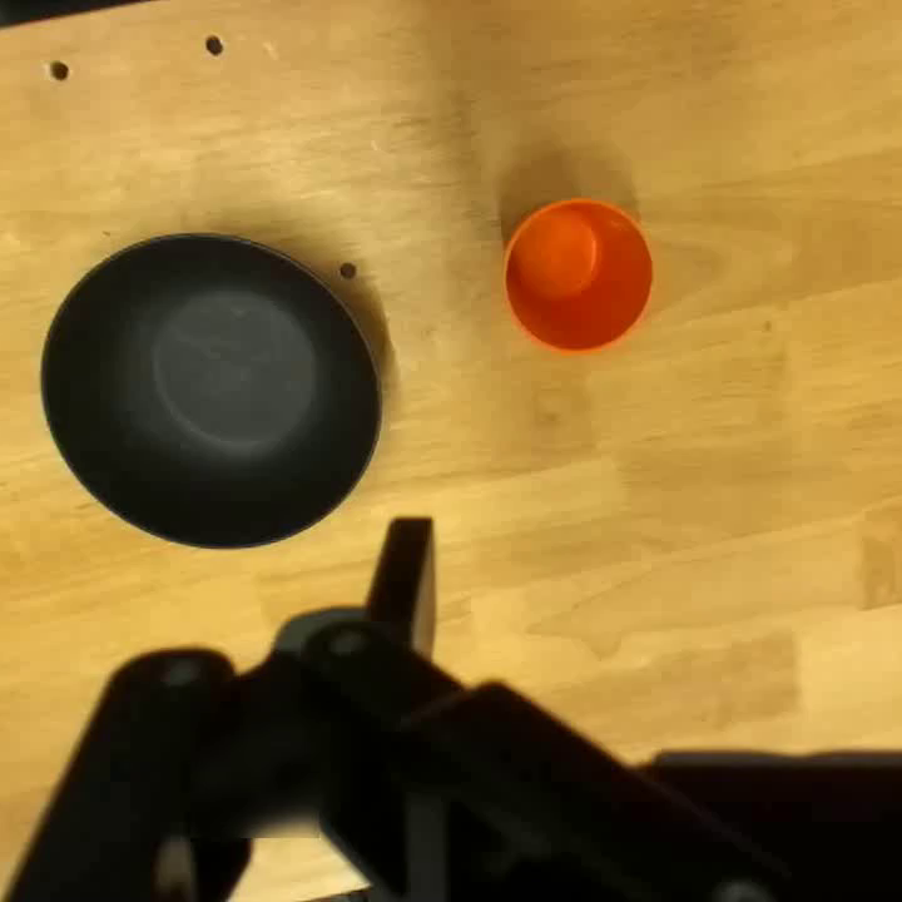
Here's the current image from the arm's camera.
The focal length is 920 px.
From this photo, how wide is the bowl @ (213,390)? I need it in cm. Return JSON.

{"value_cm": 17.0}

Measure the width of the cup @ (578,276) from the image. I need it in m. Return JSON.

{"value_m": 0.085}

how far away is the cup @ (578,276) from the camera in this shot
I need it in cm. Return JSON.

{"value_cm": 51.9}

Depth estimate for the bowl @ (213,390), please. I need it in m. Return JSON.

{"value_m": 0.527}

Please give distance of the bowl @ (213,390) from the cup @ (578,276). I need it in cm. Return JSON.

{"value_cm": 21.8}

